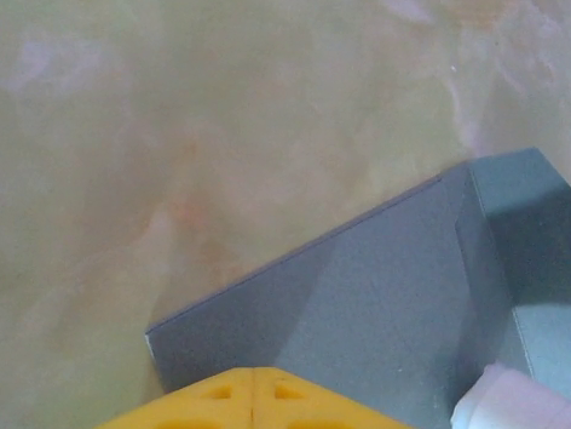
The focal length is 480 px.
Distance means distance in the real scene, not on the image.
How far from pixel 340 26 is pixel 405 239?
57 mm

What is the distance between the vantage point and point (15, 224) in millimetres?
74

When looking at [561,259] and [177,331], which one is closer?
[177,331]

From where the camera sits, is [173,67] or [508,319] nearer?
[173,67]

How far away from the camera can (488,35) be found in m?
0.163

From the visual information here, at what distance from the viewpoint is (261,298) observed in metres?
0.100

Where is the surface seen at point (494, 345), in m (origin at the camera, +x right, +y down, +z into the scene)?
(0.061, 0.038, 0.143)

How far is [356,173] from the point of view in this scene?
12.1 centimetres

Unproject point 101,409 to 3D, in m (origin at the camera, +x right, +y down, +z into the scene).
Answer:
(-0.032, 0.033, 0.079)

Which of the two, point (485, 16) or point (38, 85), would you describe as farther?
point (485, 16)

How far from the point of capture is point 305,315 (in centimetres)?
10.6

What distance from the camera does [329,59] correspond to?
0.119m

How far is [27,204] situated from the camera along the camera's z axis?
0.075 m

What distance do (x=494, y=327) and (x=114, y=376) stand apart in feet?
0.365

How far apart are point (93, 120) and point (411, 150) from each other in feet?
0.282

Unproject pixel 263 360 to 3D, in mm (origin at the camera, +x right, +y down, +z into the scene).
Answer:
(-5, 30, 98)

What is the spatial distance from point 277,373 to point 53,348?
0.040 metres

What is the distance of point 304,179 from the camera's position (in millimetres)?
111

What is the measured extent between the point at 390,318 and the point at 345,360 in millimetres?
17

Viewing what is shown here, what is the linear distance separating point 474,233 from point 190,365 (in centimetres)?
9.6

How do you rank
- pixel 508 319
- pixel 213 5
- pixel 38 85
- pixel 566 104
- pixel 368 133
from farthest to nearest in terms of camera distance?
pixel 566 104 → pixel 508 319 → pixel 368 133 → pixel 213 5 → pixel 38 85

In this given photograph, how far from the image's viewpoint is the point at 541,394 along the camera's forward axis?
4.73 inches

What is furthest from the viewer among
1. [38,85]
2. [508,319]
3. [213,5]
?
[508,319]
